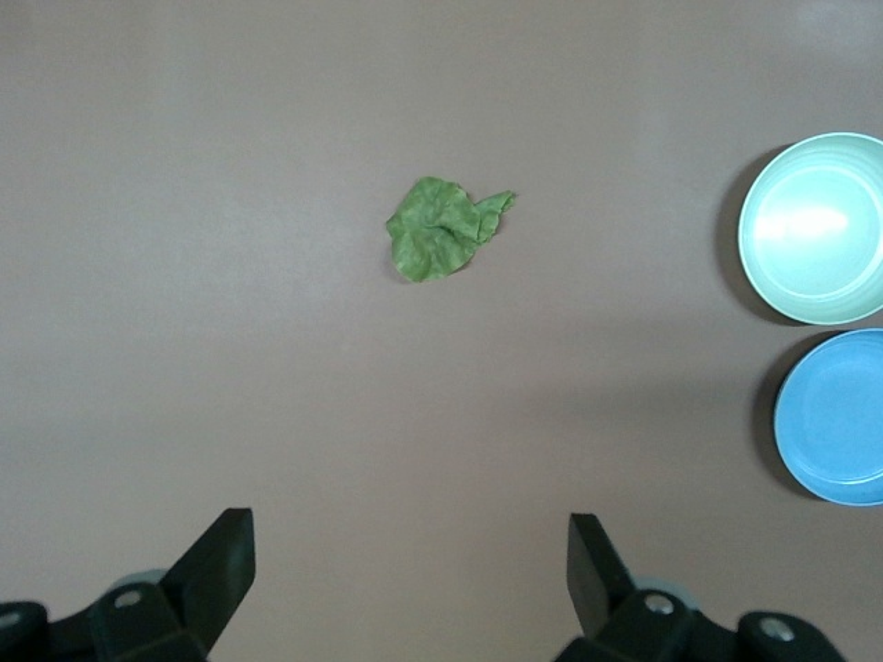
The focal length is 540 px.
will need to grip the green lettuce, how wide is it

95 millimeters wide.

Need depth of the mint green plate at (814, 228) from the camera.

I'd estimate 567 millimeters.

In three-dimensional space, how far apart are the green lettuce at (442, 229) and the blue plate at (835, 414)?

My estimate is 478 millimeters.

